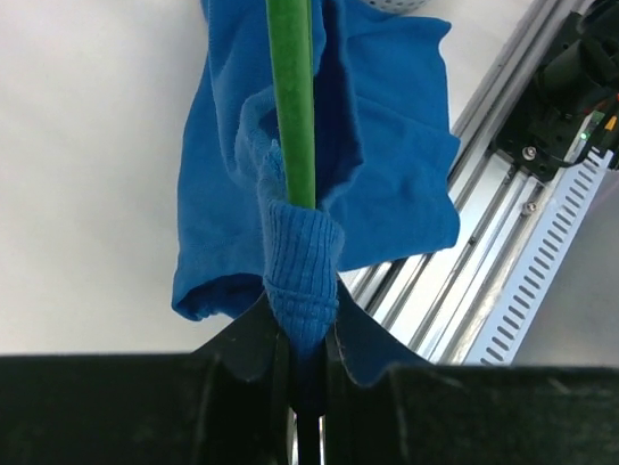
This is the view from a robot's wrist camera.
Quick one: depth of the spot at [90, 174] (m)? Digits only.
0.360
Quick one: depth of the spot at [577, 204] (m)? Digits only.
0.440
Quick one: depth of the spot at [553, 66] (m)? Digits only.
0.424
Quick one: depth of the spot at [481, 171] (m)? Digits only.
0.432
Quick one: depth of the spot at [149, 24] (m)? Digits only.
0.393
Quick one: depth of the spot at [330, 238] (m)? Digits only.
0.095
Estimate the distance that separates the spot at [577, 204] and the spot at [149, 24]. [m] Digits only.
0.444
